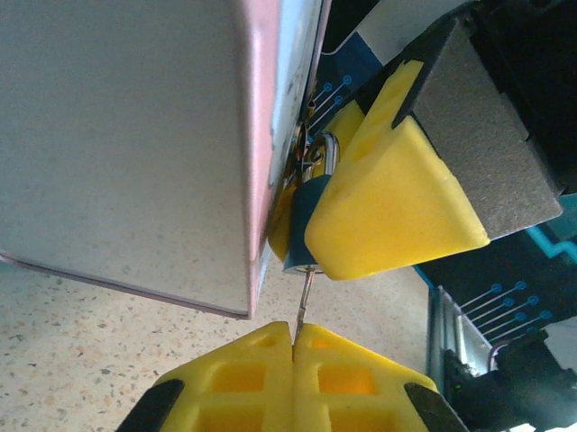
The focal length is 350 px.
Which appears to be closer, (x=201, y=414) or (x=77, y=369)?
(x=201, y=414)

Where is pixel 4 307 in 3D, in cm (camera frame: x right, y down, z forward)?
(-14.3, 4.6, 17.5)

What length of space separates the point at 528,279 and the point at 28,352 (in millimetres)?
778

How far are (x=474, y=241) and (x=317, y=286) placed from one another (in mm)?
327

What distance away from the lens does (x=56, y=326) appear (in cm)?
18.6

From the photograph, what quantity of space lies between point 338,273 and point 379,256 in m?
0.011

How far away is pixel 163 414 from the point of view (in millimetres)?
55

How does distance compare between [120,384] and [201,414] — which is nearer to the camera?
[201,414]

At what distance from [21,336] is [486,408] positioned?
1.567 feet

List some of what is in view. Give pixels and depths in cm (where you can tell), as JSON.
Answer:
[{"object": "small blue padlock", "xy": [305, 224], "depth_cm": 9.5}, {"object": "pale tin", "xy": [135, 135]}, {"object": "key", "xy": [307, 285]}]

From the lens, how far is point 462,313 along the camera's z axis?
0.731 meters

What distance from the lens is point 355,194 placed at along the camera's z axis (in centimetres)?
8.1

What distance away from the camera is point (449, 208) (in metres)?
0.080

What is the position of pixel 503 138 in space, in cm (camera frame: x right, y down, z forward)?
(5.6, -2.0, 9.0)

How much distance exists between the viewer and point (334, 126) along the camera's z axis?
0.131 m

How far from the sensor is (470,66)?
89 mm

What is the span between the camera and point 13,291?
18.2 centimetres

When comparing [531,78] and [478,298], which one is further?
[478,298]
